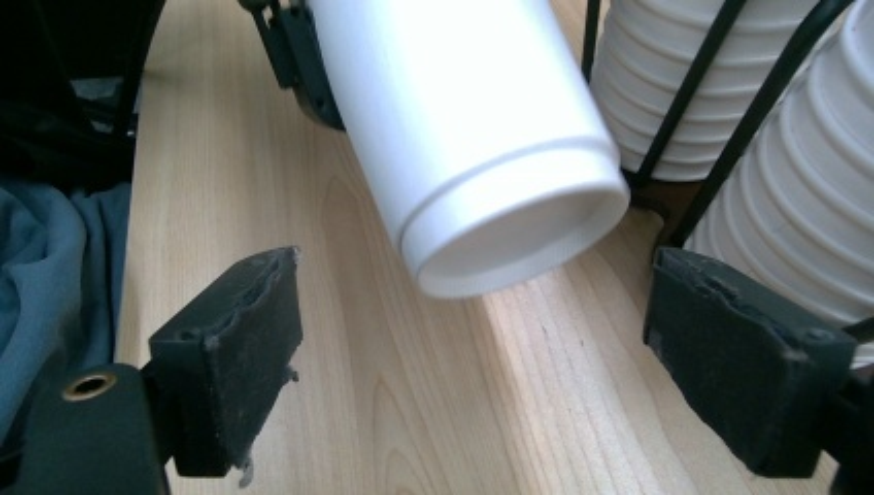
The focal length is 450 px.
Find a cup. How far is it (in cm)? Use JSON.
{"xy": [485, 145], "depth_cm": 9.7}
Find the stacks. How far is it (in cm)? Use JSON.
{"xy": [761, 163], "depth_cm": 14.8}
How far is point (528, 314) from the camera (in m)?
0.214
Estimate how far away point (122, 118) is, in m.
0.325
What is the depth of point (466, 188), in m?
0.099
